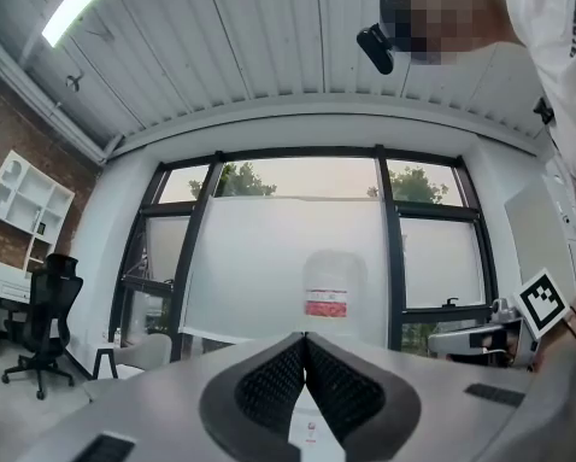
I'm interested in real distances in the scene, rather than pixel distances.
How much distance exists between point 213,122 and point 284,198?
108.5 cm

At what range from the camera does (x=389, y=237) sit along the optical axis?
121.9 centimetres

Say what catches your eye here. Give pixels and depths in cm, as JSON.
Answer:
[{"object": "bottle", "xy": [333, 287], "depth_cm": 63.6}]

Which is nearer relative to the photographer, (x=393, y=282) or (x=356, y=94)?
(x=393, y=282)

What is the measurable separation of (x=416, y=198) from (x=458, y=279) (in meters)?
0.782

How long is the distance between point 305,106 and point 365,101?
0.525 m

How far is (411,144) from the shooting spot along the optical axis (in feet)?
4.857

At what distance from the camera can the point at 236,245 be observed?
1.513 m

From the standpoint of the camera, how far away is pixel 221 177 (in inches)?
74.72

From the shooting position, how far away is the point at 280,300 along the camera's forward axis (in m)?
1.269

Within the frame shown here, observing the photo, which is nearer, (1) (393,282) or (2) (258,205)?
(1) (393,282)

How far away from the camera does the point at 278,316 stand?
4.024 feet

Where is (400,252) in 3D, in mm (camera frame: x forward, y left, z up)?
(1160, -810, -148)

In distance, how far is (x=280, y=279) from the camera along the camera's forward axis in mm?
1333

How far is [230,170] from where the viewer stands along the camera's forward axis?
6.277 feet

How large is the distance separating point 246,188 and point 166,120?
1.385 meters

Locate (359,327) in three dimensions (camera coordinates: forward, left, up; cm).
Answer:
(60.7, -27.4, -37.0)

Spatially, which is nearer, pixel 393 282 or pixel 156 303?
pixel 393 282
